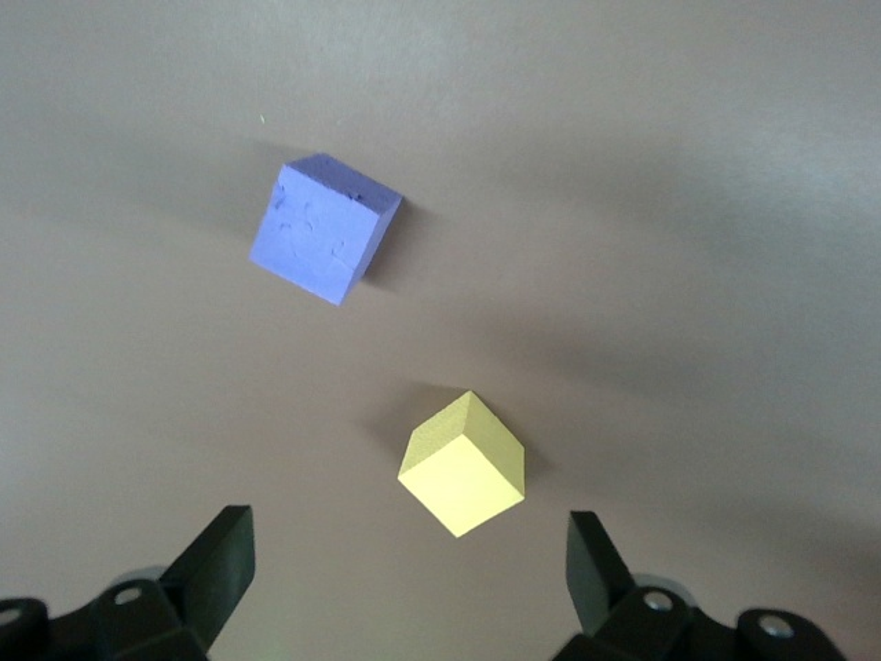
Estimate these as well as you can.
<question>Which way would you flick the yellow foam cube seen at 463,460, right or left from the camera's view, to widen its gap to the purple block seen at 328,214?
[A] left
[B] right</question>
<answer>[B]</answer>
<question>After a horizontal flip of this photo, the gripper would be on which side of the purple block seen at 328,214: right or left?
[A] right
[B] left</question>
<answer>[B]</answer>
